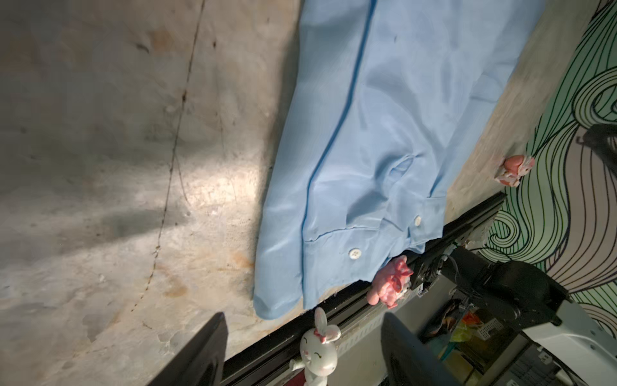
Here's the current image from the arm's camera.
Q1. How far must you still advance to be level with the pale button near <354, 253> (cm)? Round it. Tell me briefly.
A1. About 10 cm.

Q2. how much do we shift the wrist sideways to center the fingers on the pale button near <354, 253>
I need it in cm. Round it. Tell me briefly.
A2. 5 cm to the right.

Q3. How far must you still advance to be level with the blue cloth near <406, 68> (cm)? Round it. Tell me briefly.
A3. The blue cloth: 9 cm.

